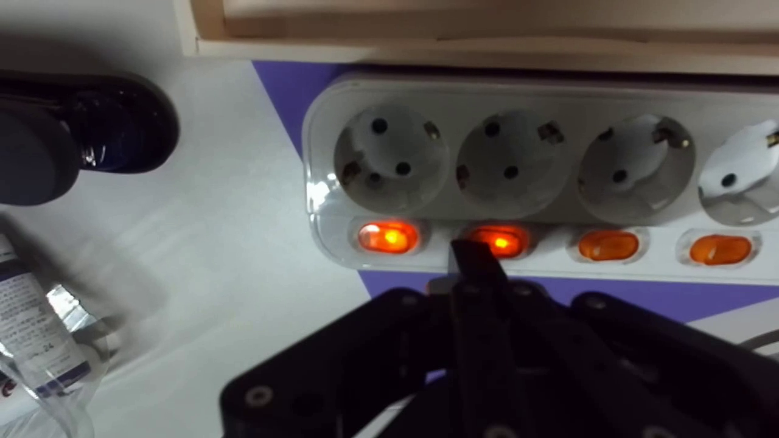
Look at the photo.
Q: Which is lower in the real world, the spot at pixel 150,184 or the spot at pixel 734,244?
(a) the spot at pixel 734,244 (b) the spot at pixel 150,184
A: b
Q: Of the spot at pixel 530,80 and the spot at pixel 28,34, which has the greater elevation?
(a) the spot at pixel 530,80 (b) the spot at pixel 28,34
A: a
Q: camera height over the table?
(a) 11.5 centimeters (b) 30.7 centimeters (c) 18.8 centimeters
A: c
